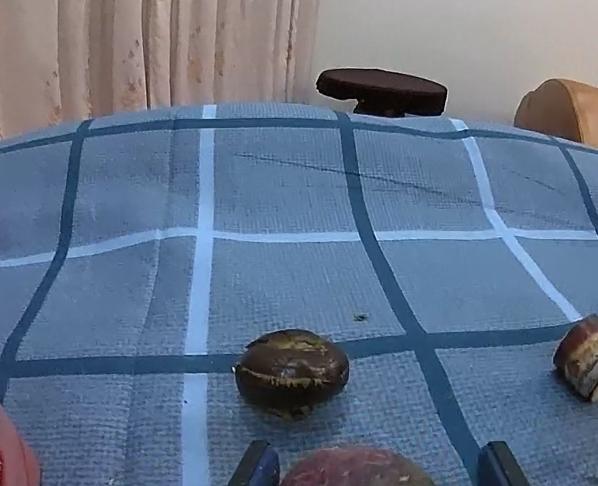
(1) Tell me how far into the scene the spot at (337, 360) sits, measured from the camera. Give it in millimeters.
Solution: About 163 millimeters
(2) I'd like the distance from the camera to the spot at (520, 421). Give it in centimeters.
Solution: About 16.1 centimeters
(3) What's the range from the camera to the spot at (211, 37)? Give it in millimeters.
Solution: About 1583 millimeters
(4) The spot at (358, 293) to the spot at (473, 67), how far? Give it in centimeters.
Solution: About 240.3 centimeters
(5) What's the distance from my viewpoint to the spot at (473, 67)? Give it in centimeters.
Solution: About 220.8 centimeters
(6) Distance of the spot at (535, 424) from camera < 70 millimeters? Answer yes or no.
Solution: No
